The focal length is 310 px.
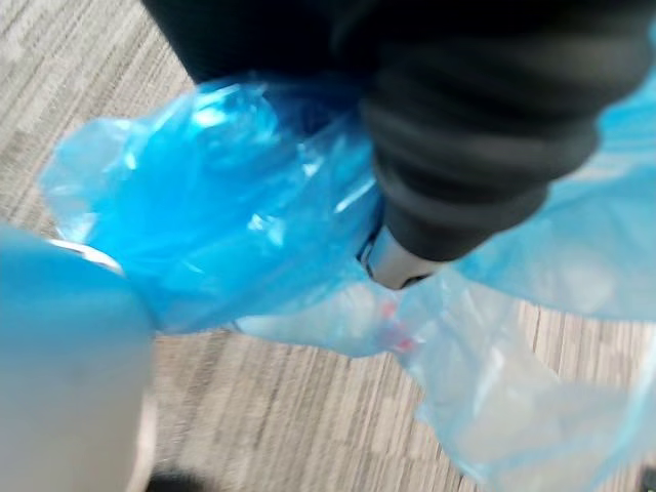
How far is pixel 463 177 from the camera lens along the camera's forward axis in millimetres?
48

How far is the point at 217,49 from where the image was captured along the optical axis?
59 mm

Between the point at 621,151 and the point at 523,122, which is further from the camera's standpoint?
the point at 621,151

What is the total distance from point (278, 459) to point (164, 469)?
17.6 cm

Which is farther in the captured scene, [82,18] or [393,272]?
[82,18]

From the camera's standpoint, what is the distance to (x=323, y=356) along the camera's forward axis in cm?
59.2

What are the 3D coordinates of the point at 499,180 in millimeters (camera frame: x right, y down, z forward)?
(24, -11, 47)

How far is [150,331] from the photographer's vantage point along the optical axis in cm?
13.6

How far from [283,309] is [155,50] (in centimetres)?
62.4

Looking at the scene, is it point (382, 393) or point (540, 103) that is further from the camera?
point (382, 393)

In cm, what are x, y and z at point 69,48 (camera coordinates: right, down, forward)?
(-41.5, -31.4, 46.9)

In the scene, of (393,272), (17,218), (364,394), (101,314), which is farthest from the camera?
(364,394)

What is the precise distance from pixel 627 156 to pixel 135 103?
61.9cm

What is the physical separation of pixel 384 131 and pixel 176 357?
53.6 cm

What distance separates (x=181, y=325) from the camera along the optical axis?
0.12m

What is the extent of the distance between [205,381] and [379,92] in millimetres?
551

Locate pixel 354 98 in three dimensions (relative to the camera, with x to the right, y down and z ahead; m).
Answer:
(0.003, -0.032, 0.064)

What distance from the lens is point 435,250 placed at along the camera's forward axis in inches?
2.74

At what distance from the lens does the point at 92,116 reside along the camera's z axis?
0.48 metres

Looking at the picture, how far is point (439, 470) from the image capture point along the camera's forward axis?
692 millimetres

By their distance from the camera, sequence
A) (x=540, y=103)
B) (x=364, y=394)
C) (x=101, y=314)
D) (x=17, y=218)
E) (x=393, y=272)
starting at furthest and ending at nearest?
(x=364, y=394) → (x=17, y=218) → (x=101, y=314) → (x=393, y=272) → (x=540, y=103)

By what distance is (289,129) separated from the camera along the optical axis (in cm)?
6.8
